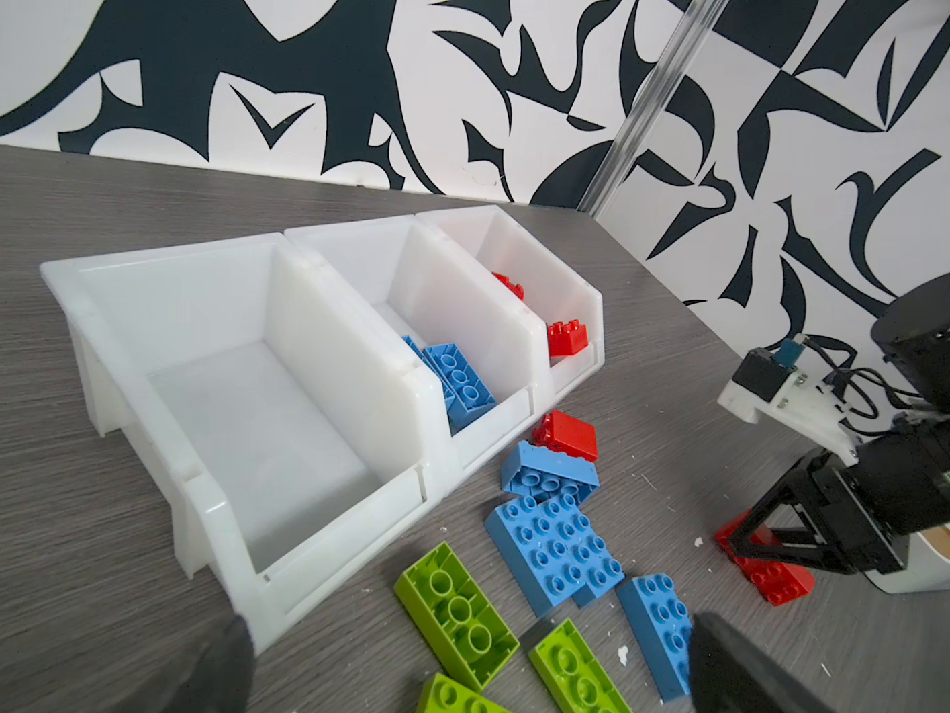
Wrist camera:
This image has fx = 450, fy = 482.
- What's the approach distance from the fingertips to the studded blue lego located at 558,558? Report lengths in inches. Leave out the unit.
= 6
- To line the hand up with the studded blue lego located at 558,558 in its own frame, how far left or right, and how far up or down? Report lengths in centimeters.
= right by 6, down by 13
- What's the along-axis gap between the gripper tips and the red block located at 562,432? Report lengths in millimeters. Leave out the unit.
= 235
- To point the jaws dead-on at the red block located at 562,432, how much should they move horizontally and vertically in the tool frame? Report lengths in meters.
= right by 0.08, down by 0.10
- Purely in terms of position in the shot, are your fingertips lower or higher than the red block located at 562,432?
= lower
